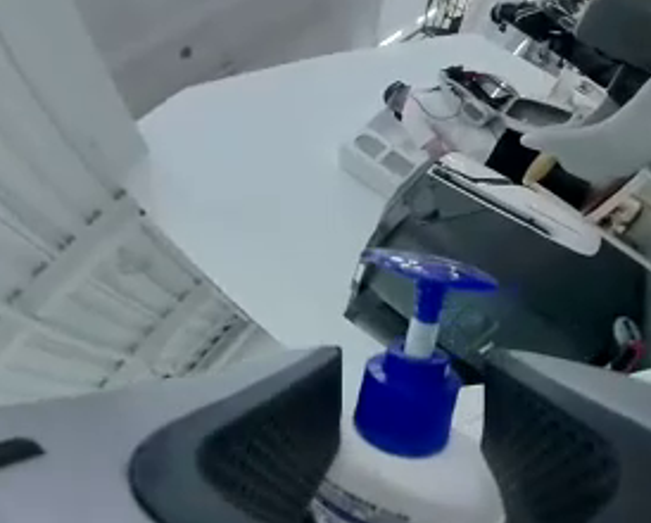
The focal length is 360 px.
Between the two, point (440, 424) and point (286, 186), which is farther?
point (286, 186)

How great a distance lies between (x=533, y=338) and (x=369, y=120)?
2.273 meters

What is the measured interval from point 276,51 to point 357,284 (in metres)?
6.211

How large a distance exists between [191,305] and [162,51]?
3.792m

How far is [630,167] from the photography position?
0.588 meters

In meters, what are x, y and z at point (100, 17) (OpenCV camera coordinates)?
(-3.130, -2.944, 3.778)

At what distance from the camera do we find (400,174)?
252.5cm

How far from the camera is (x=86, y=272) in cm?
228.2

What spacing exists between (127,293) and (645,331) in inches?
134.68

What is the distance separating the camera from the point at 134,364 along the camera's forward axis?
3719 millimetres

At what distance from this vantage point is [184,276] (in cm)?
356.8

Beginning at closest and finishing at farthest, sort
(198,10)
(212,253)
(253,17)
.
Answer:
(212,253), (198,10), (253,17)

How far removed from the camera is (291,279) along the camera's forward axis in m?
1.670

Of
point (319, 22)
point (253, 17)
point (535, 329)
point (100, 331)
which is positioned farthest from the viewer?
point (319, 22)

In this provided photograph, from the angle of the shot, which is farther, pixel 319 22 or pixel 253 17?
pixel 319 22

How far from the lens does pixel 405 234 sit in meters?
1.225

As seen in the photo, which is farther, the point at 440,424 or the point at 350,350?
the point at 350,350

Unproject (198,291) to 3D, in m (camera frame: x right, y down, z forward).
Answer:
(-1.331, 0.332, 3.843)

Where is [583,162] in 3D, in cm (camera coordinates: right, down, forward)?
(60.4, -21.2, 68.0)

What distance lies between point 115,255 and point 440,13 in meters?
6.391

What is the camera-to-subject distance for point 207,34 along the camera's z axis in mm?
4985

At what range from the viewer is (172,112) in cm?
319.5

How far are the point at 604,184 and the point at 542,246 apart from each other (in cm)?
33.8
